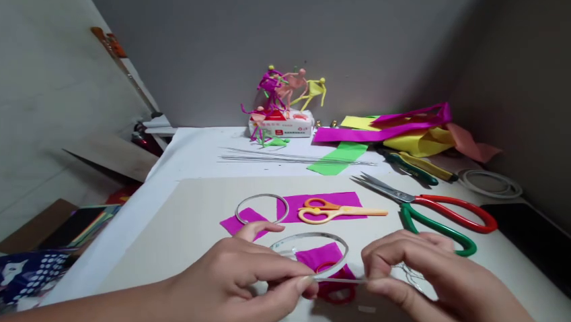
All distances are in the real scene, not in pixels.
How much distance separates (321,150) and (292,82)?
8.27 inches

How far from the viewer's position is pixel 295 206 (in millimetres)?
327

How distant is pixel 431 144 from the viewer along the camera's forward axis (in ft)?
1.463

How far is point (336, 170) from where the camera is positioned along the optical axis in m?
0.427

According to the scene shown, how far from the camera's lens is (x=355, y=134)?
505mm

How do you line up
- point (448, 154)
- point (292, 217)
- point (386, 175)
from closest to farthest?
point (292, 217) < point (386, 175) < point (448, 154)

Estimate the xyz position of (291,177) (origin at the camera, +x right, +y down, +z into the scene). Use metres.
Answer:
(0.012, 0.044, 0.408)

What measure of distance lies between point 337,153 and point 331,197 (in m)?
0.186

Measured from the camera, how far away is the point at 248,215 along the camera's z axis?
31.7cm

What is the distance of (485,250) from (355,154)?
1.020 ft

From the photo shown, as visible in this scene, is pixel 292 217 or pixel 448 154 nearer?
pixel 292 217

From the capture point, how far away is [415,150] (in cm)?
44.6

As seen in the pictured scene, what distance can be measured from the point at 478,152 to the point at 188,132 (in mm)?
702

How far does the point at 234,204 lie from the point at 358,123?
0.418 metres

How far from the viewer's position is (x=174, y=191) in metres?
0.383

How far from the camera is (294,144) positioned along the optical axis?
1.776ft

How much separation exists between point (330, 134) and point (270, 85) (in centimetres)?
19.9

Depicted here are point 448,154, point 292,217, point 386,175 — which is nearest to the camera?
point 292,217

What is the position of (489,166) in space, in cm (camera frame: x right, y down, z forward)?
(41.3, 1.5, 40.0)

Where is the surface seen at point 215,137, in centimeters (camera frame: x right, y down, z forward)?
(-18.9, -8.1, 60.2)

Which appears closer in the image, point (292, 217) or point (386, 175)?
point (292, 217)

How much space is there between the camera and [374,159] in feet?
1.495
